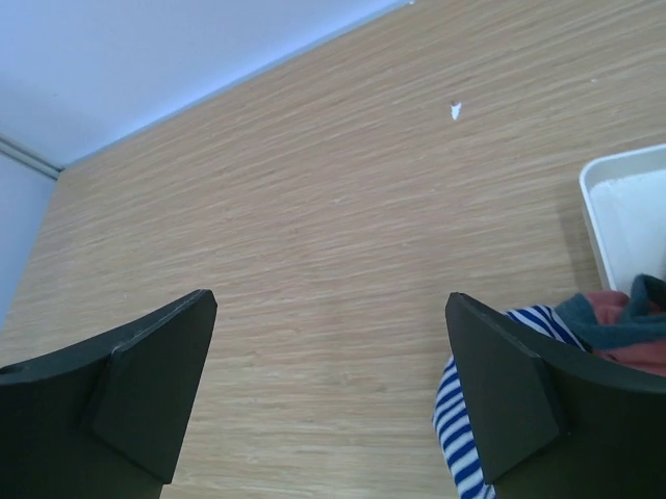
[request] If x were measured rightward from the left edge, which of the white tray seen at (622, 186) and the image centre would have the higher x, the object or the centre?
[reply] the object
[request] Sweeping sideways from the photo's centre, which direction gets you to the edge without ever passing the white tray seen at (622, 186), right or left?
[reply] left
